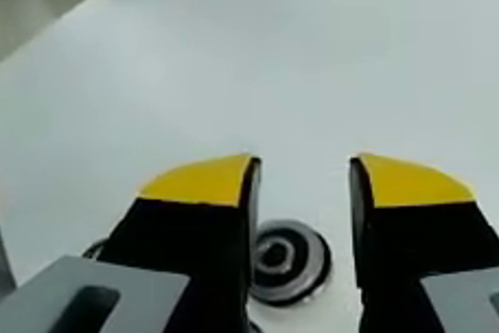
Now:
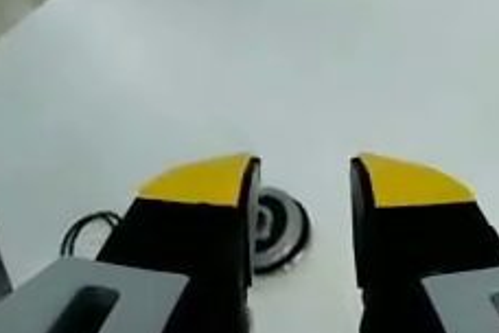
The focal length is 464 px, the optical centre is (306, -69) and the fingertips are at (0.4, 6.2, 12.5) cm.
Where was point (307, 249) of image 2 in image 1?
[328, 282]
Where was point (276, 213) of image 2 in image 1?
[298, 247]
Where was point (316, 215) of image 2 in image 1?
[334, 244]
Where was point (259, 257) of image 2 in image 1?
[279, 289]
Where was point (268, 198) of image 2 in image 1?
[289, 230]
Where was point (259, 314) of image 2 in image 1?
out of view
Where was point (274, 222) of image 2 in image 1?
[295, 255]
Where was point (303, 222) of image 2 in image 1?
[324, 255]
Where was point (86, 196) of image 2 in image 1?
[102, 216]
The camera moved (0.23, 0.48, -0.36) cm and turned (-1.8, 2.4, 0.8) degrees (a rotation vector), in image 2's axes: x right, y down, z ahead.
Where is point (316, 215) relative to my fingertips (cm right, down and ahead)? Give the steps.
Match in image 1: (334, 244)
Lens distortion: too large to triangulate
Depth by eye ≈ 18.9 cm
Right of the camera ≈ 0.5 cm
Down from the camera ≈ 13.3 cm
Offset = (right, down, depth) - fingertips = (0.5, 13.3, 18.9) - (0.4, 6.2, 12.5) = (0.1, 7.1, 6.4) cm
Between the fingers? no
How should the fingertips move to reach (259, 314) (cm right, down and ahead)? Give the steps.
Match in image 1: out of view, so can't triangulate
Depth by eye ≈ 14.8 cm
Right of the camera ≈ -2.0 cm
Down from the camera ≈ 16.4 cm
Offset = (right, down, depth) - fingertips = (-2.0, 16.4, 14.8) - (0.4, 6.2, 12.5) = (-2.4, 10.2, 2.3) cm
Between the fingers? no
